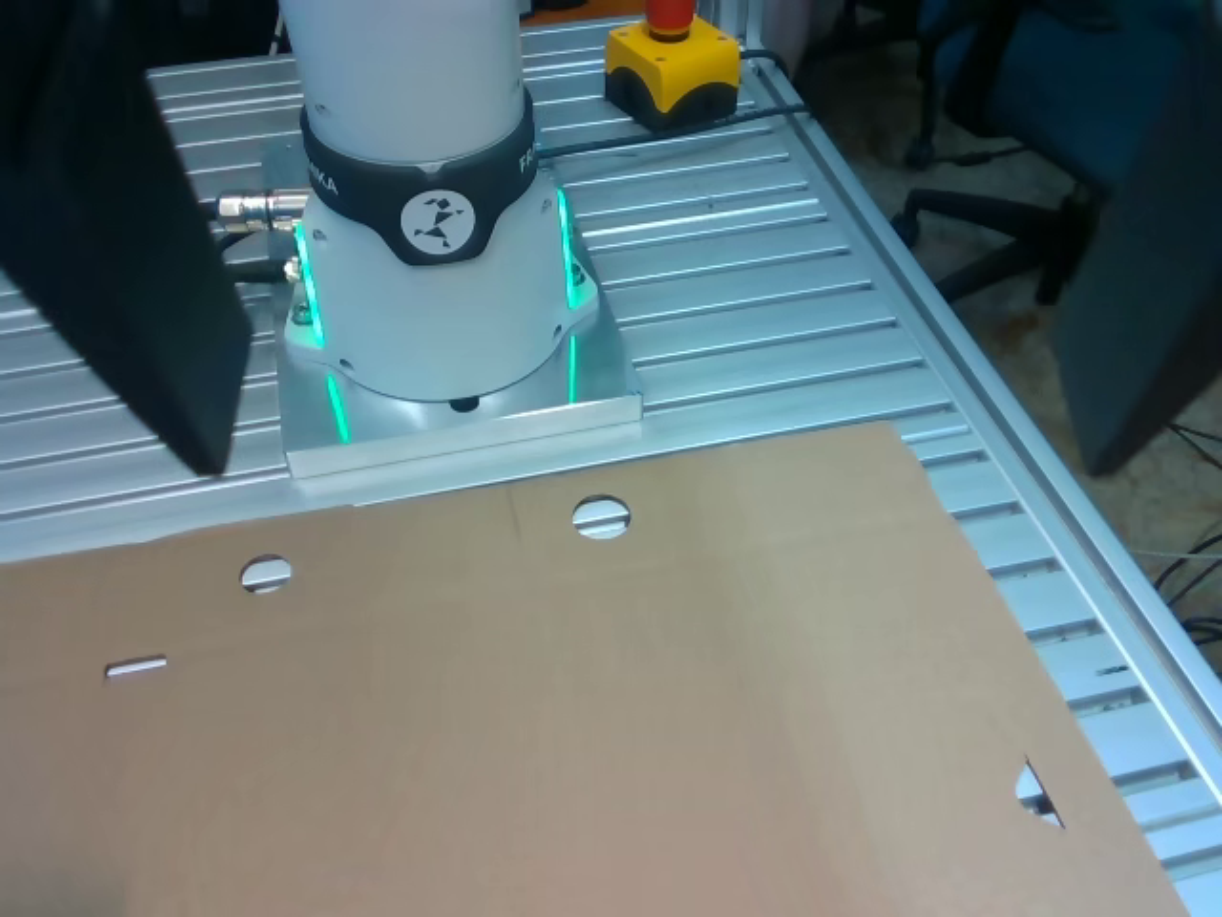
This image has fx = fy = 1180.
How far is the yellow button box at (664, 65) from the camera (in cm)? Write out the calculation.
Actual size ≈ 10.5 cm
Edge pixels: (606, 65), (739, 65)
Apparent size = 739 − 606 = 133 px
Distance = focal length × actual size / apparent size = 1180 × 10.5 / 133 = 93.2 cm
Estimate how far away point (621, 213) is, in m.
0.838
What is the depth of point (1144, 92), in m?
1.587
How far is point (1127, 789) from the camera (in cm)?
51.8
